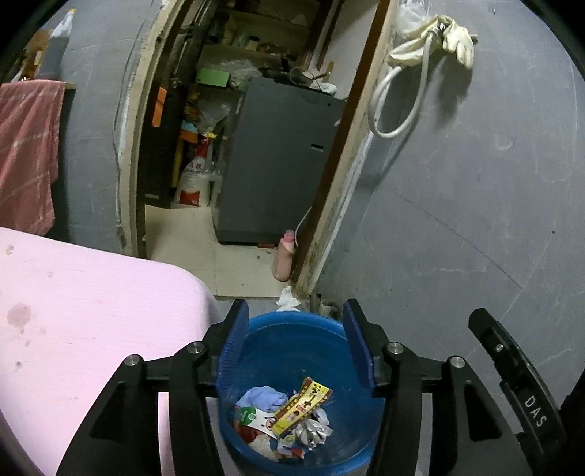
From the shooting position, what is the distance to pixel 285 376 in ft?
1.415

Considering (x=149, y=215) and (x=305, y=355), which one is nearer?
(x=305, y=355)

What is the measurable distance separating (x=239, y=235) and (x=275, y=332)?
85.4 cm

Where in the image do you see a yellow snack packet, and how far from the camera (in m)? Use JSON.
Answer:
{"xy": [302, 406], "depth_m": 0.361}

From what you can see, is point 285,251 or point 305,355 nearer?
point 305,355

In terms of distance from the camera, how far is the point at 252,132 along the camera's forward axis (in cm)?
87.9

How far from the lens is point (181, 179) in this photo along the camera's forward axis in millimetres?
1361

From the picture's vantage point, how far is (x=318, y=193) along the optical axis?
0.862 meters

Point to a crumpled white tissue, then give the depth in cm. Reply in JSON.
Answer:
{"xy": [287, 298], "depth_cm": 92.4}

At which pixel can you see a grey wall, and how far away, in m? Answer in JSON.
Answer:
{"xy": [457, 220], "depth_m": 0.459}

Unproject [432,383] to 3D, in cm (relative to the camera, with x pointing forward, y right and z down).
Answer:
(6.3, 5.4, 5.3)

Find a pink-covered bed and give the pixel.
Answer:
[91,311]

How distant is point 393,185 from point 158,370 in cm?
76.9

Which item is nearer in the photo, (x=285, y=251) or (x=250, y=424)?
(x=250, y=424)

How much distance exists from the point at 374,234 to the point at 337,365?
507 millimetres

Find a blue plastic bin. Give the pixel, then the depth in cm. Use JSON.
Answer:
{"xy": [285, 341], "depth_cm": 38.0}

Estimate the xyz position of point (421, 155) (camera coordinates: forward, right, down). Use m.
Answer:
(0.566, 0.392, -0.281)

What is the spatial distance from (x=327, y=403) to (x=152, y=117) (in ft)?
3.065

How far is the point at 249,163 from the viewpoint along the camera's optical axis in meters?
0.956

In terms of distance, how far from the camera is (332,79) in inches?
45.20

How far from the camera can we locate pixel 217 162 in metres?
1.358

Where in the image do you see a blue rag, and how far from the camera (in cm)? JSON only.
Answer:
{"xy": [263, 397], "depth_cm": 40.0}

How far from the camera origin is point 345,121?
27.96 inches
